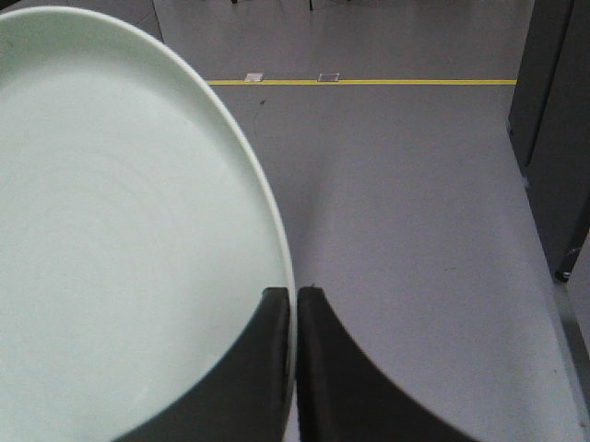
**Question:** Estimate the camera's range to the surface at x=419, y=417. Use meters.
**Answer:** Approximately 0.065m.

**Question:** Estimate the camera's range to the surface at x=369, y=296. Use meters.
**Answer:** Approximately 1.371m.

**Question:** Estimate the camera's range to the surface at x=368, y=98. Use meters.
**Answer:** Approximately 2.368m.

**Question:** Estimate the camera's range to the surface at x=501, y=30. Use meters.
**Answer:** Approximately 2.871m.

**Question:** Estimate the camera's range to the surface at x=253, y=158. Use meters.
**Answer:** Approximately 0.138m.

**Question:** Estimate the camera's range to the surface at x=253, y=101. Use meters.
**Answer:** Approximately 2.465m.

